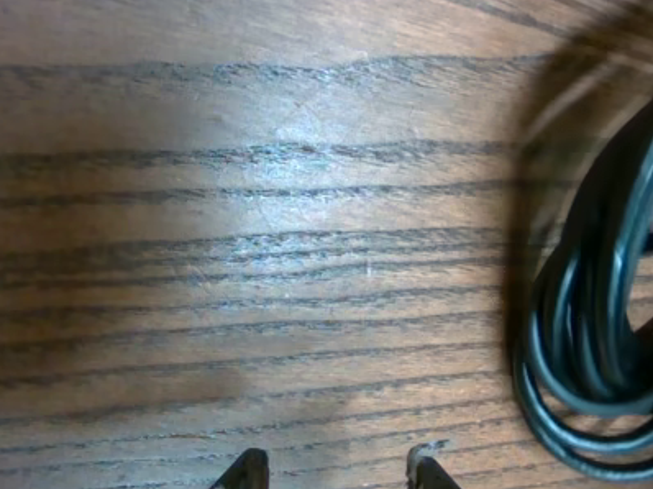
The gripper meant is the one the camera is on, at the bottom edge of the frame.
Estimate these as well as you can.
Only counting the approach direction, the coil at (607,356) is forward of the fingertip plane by 3.4 cm.
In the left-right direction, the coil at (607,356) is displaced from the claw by 6.2 cm right.
